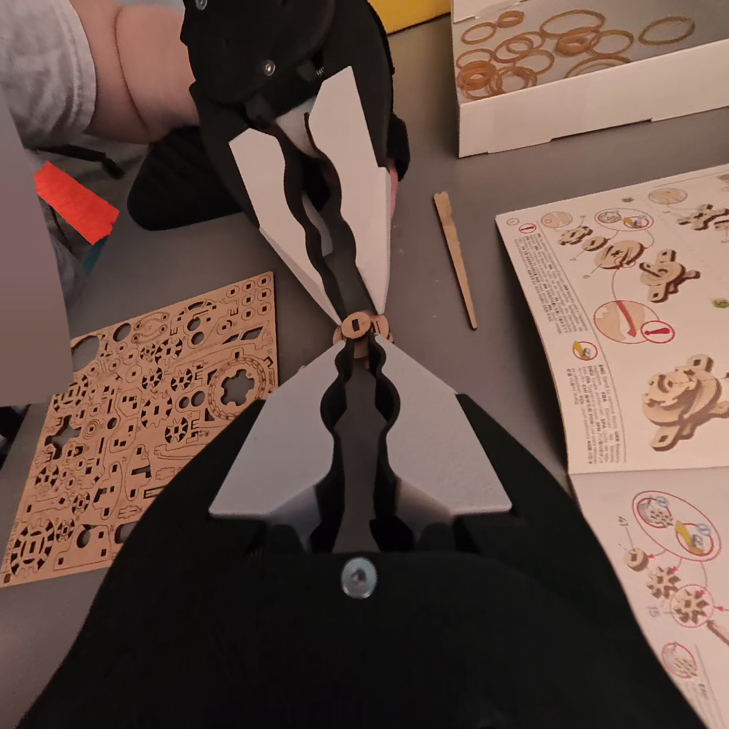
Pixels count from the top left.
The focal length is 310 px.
Query: distance camera the thin wooden stick at (x=455, y=260)
I need it in millimetres.
Result: 178
Query: dist the assembly at (x=355, y=326) to the thin wooden stick at (x=455, y=260), in millimetres?
Result: 73
Query: So how far is point (x=443, y=292) from point (x=553, y=530), in millimetres?
Result: 138
Query: How far away from the viewer does the assembly at (x=355, y=326) sit, in millimetres?
Result: 159
